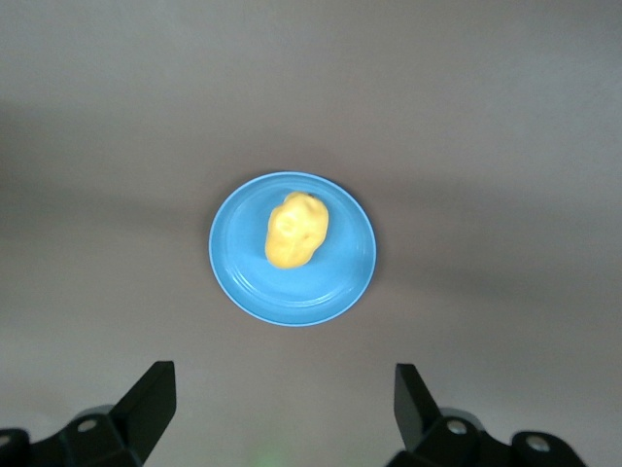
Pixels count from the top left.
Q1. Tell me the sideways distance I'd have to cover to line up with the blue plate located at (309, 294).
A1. Right 0.009 m.

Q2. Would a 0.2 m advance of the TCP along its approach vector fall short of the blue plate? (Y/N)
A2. Y.

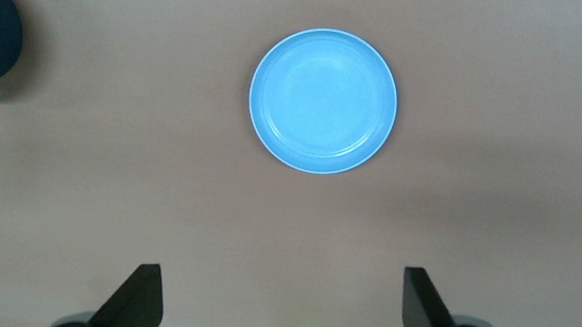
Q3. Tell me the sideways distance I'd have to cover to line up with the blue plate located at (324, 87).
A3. Right 0.029 m.

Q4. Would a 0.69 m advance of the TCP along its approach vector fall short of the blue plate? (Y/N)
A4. N.

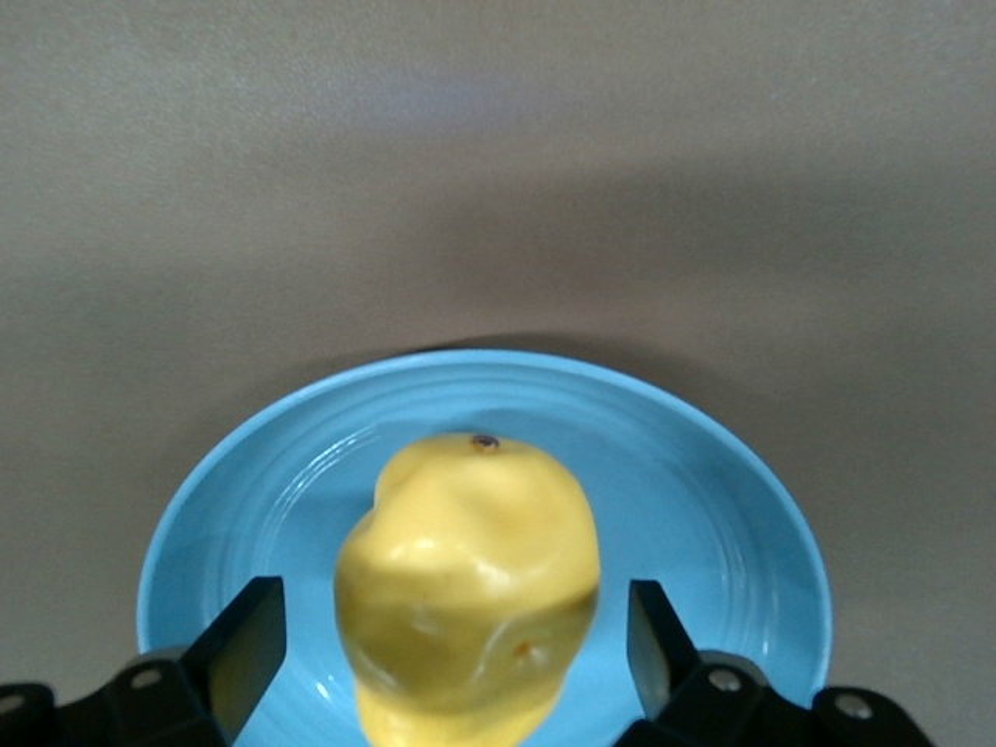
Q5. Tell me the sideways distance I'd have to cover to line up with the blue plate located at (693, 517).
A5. Right 0.070 m.

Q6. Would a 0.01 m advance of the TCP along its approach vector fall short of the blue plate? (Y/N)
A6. Y.

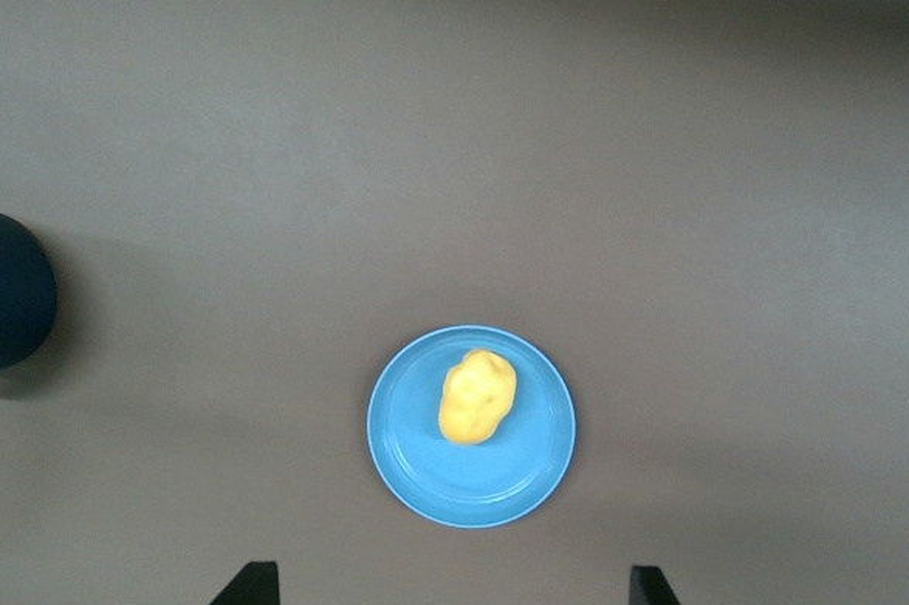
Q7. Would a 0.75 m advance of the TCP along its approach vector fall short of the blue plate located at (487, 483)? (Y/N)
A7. N.

